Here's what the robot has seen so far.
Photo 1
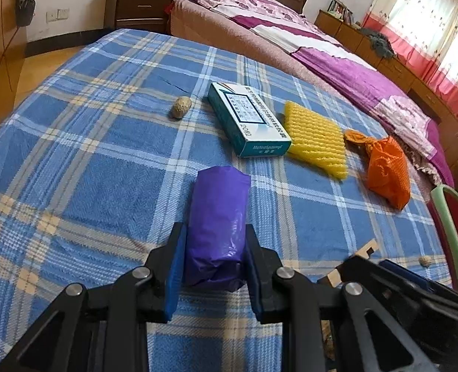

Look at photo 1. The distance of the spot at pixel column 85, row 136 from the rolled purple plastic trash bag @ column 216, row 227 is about 12.2 cm.
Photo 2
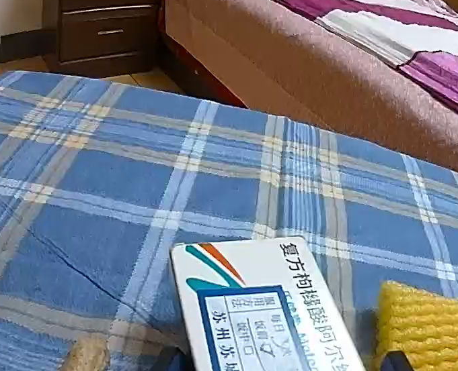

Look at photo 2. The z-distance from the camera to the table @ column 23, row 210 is 18.0 cm.
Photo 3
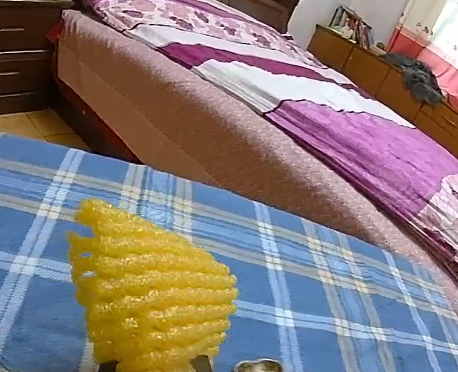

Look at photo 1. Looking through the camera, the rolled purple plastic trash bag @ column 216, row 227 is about 10.9 cm away.
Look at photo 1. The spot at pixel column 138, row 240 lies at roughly 11.8 cm from the camera.
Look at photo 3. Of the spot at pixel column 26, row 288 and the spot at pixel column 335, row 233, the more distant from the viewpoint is the spot at pixel column 335, row 233.
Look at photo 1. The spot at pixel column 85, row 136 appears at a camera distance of 14.4 cm.
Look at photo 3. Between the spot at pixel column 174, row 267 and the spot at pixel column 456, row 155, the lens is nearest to the spot at pixel column 174, row 267.
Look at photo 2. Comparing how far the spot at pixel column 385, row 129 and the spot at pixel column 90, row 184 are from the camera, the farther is the spot at pixel column 385, row 129.
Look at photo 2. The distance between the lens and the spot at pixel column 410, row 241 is 21.7 cm.
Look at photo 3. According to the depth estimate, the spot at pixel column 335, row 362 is 20.2 cm from the camera.
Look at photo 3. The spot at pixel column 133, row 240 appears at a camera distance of 10.0 cm.
